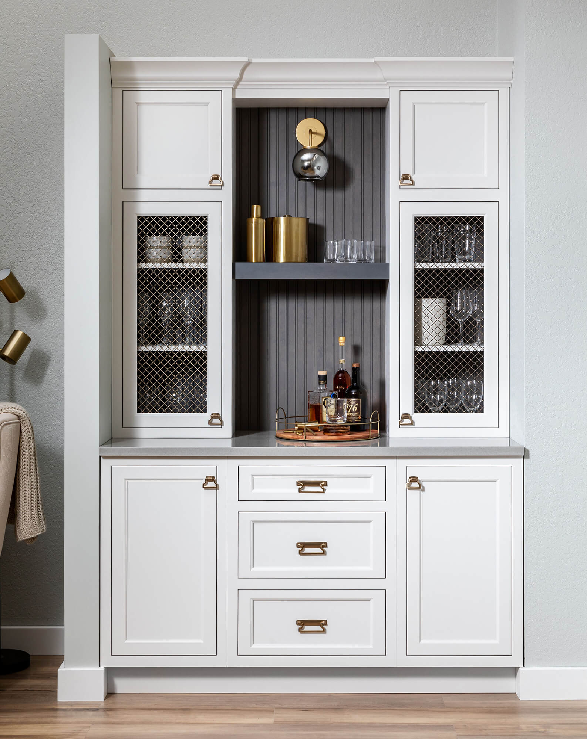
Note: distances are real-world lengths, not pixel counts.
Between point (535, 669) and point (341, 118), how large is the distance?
90.1 inches

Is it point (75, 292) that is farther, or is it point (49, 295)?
point (49, 295)

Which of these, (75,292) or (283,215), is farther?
(283,215)

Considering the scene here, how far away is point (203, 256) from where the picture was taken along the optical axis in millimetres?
2387

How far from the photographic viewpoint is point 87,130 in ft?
7.11

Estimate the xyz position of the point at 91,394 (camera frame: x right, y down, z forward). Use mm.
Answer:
(-719, 89, 2180)

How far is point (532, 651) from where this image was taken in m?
2.21

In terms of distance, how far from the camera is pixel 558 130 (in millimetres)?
2199

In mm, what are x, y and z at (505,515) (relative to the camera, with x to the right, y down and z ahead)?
(765, 526, 2209)

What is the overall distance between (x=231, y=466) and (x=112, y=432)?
0.52 metres

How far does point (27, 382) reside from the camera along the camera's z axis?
2.63 m

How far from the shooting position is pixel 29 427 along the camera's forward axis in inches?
82.5

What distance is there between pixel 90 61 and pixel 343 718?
8.00ft

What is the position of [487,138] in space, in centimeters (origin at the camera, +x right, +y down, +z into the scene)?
(74, -89, 234)

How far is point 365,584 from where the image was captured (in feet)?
7.24

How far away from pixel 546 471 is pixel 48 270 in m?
2.15

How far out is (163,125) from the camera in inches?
92.2

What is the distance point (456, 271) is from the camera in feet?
7.80

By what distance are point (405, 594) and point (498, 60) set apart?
6.51 ft

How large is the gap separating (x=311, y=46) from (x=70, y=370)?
167cm

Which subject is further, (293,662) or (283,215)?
(283,215)
